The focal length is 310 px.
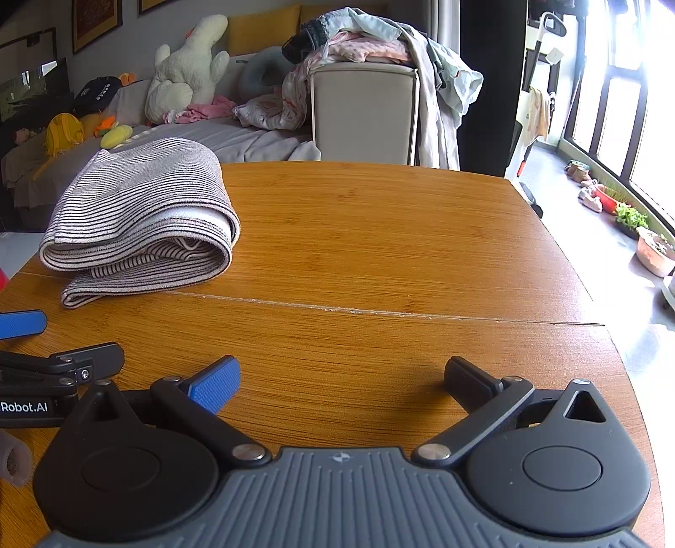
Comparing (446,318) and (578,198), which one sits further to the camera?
(578,198)

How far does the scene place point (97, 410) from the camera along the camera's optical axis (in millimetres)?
65

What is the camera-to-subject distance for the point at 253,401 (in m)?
0.14

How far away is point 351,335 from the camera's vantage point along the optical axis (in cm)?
17.6

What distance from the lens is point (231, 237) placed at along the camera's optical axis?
21.9cm

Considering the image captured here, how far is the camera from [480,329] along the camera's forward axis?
0.580 feet

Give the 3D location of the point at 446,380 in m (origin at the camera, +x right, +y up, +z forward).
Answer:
(0.051, -0.046, 0.140)

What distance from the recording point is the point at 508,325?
0.18 meters

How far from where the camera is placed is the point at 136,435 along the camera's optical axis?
0.05 m

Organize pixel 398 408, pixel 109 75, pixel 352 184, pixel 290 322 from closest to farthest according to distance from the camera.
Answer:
pixel 398 408 → pixel 290 322 → pixel 352 184 → pixel 109 75

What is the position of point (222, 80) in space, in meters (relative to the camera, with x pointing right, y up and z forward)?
(-0.518, 0.900, 1.097)

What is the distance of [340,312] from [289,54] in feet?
2.68

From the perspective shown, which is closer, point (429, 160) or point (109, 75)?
point (429, 160)

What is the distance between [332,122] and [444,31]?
0.58m

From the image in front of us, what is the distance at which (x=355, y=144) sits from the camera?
2.250 ft

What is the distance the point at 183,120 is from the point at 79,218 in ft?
3.90

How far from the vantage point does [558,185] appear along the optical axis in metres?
1.93

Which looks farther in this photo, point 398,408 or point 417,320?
point 417,320

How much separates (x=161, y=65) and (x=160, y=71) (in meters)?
0.03

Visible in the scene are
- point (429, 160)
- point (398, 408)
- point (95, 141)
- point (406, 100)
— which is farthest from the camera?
point (95, 141)

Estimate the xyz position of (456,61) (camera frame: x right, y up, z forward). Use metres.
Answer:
(0.336, 0.651, 0.698)

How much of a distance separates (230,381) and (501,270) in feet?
0.67

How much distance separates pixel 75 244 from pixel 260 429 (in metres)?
0.19
